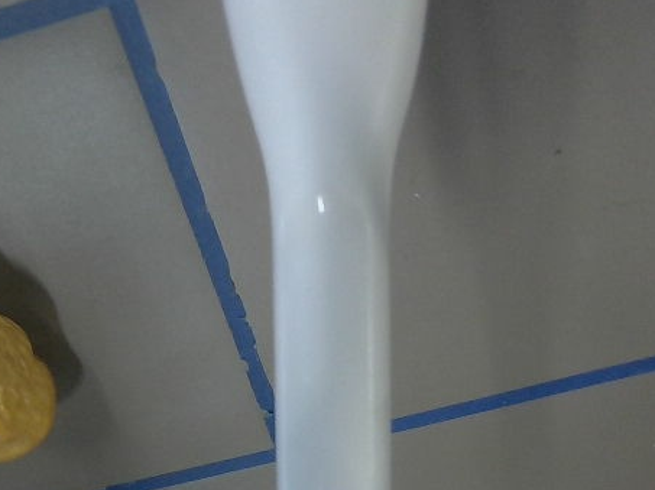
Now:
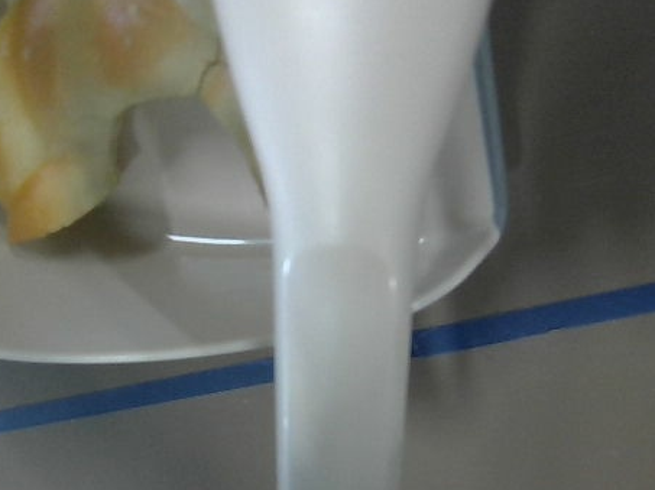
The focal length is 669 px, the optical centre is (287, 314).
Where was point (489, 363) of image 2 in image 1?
out of view
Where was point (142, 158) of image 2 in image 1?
out of view
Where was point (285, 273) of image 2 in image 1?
moved
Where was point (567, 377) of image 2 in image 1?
out of view
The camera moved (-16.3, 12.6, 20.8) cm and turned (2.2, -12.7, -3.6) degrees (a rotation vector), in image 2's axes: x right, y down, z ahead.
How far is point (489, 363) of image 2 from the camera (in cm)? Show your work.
Same point in image 1: out of view, so can't triangulate
Depth ≈ 21.1 cm
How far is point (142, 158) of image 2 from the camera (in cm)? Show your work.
Same point in image 1: out of view, so can't triangulate
Depth ≈ 19.3 cm
